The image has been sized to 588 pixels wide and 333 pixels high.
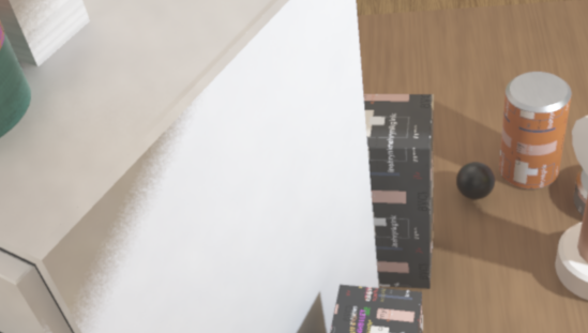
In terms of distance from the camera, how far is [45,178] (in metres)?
0.39

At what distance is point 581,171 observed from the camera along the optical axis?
0.87m

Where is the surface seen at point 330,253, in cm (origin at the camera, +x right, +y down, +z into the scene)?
(3.0, 7.1, 64.5)

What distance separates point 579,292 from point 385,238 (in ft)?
0.66

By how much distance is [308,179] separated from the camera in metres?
0.57

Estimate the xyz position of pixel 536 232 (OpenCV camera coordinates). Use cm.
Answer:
(26.1, 7.2, 86.0)

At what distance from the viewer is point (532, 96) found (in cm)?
83.4

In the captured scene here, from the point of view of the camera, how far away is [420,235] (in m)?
0.77

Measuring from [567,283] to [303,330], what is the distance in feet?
1.01

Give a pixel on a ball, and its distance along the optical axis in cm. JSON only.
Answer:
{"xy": [476, 180], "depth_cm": 87.5}

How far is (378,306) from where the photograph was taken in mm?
619

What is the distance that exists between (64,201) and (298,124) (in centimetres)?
19.7

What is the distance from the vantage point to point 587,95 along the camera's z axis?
100.5cm

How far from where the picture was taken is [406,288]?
0.83 m
